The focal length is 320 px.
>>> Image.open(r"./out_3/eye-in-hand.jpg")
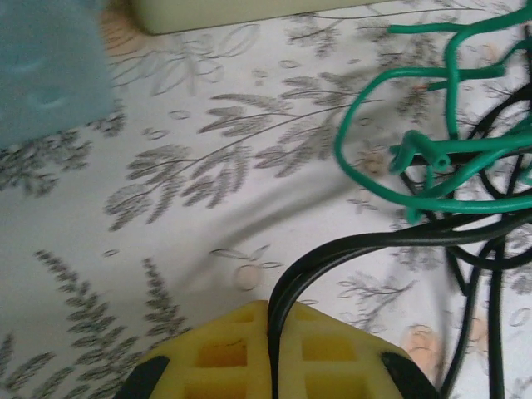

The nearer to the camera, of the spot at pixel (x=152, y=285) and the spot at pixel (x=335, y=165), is the spot at pixel (x=152, y=285).
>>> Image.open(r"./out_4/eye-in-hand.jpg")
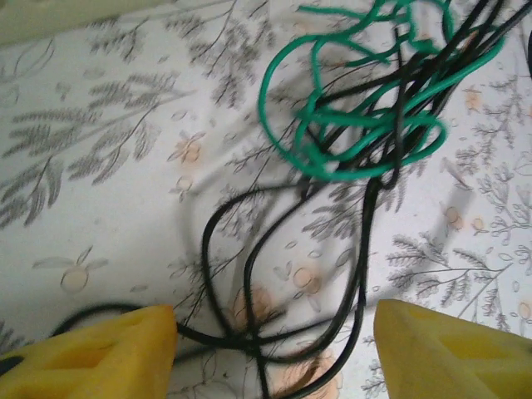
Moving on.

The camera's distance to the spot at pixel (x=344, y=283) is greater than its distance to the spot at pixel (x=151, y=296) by three centimetres.
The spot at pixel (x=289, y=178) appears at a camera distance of fifteen centimetres.
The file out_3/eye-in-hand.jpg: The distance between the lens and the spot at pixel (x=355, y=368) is six centimetres.
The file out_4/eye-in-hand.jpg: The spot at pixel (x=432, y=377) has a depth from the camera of six centimetres.
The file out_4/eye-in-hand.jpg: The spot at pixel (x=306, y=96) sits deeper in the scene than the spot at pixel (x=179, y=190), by three centimetres.
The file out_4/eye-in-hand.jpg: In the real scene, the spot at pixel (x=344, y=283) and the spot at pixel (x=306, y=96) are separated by nine centimetres, point to point.
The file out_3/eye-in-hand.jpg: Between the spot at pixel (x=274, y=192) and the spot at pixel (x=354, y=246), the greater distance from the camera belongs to the spot at pixel (x=274, y=192).
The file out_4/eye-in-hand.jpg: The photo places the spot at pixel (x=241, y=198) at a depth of fourteen centimetres.
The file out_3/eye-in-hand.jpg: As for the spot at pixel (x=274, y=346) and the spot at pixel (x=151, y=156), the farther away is the spot at pixel (x=151, y=156).
